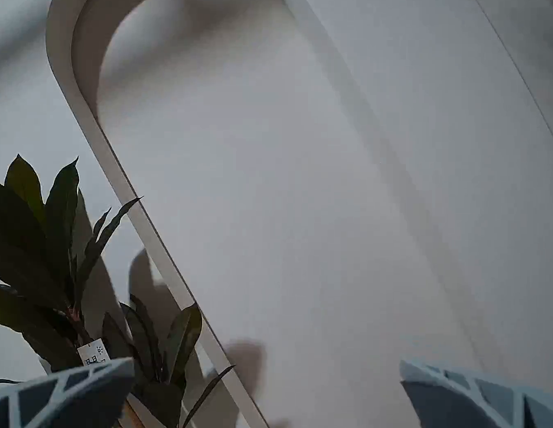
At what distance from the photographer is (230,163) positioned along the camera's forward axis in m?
1.390

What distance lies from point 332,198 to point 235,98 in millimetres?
485

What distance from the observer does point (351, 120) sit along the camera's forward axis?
1.390m

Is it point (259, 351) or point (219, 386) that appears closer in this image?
point (219, 386)

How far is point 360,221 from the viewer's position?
1.377m

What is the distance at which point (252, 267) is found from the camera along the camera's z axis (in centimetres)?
137.4

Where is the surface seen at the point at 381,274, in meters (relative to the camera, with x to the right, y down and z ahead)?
(0.368, 0.206, 1.368)

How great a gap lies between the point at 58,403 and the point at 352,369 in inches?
55.46

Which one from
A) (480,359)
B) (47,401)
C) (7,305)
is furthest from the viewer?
(480,359)

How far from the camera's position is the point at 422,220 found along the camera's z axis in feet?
4.131

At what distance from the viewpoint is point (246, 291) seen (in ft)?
4.497

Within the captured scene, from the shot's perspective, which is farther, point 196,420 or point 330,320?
point 330,320

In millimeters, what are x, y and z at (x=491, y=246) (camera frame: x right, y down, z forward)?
(669, 94, 1196)

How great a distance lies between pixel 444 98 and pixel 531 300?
69.7 cm

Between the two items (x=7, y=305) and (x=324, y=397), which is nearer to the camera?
(x=7, y=305)

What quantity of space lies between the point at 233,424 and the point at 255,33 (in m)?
1.318

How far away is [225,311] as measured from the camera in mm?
1368

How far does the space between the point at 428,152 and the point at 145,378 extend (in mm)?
1060

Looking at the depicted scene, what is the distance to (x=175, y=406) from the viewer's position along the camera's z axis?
98.8 centimetres

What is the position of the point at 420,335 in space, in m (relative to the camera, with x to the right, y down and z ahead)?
(0.514, 0.427, 1.356)

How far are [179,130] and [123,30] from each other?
0.431 m

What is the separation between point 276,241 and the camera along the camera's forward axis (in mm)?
1377

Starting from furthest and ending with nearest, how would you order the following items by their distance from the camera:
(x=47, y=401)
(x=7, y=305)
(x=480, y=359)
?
(x=480, y=359) → (x=7, y=305) → (x=47, y=401)
